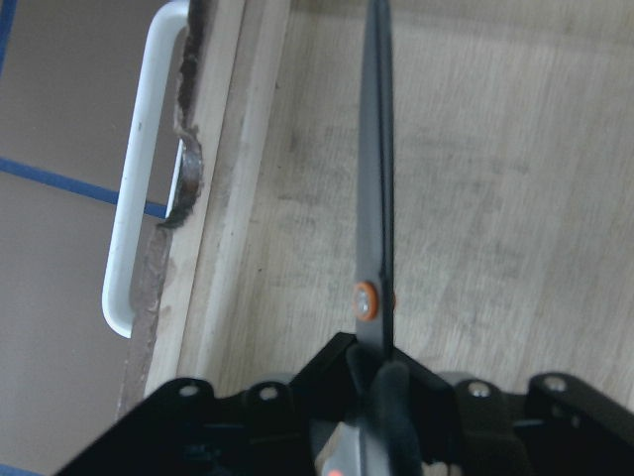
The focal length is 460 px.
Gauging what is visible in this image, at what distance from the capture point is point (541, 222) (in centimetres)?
22.9

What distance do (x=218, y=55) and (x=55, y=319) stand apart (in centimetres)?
26.9

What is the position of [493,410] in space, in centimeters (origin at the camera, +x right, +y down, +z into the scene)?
(3.4, 3.5, 9.4)

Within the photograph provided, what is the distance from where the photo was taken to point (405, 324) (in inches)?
9.46

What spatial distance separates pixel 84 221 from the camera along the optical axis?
13.66 inches

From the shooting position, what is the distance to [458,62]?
0.230 m

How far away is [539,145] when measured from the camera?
0.744 feet

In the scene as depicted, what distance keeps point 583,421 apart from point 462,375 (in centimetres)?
2.6

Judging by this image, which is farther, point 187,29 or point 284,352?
point 284,352

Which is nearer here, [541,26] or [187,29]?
[187,29]

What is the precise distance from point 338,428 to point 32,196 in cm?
31.8

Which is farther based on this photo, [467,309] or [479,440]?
[467,309]

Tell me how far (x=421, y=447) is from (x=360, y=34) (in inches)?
7.76

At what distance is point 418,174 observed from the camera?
0.236 m

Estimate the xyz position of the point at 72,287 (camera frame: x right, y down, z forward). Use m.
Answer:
(-0.192, 0.038, 0.352)

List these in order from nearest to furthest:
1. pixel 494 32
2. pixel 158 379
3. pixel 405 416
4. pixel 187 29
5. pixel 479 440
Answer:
pixel 479 440, pixel 405 416, pixel 187 29, pixel 158 379, pixel 494 32

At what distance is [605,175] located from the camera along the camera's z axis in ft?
0.734

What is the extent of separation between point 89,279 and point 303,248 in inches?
7.84

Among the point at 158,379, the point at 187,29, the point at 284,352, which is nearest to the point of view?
the point at 187,29

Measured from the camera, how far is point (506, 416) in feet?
0.304

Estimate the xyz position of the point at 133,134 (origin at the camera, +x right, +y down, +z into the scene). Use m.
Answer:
(-0.091, -0.048, 0.219)

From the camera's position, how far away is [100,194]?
1.130 feet

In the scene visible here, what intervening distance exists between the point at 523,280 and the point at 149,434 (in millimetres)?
195
